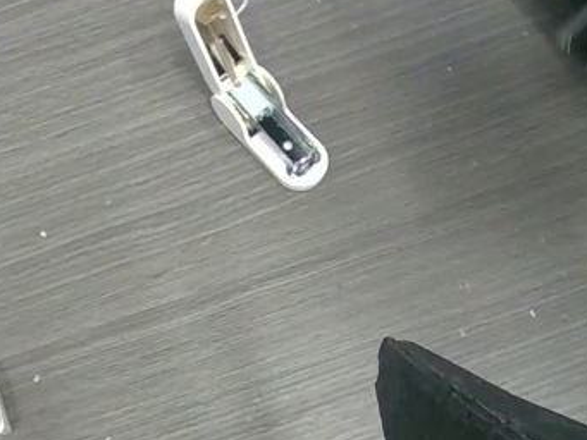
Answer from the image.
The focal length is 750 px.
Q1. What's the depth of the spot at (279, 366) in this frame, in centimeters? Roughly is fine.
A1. 35 centimeters

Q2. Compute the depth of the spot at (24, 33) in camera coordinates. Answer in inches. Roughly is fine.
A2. 16 inches

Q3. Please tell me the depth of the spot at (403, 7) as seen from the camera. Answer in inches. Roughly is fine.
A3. 16 inches

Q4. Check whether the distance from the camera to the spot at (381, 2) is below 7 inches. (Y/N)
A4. N

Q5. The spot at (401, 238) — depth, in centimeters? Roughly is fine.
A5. 38 centimeters

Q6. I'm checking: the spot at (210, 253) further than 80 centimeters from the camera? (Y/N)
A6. N

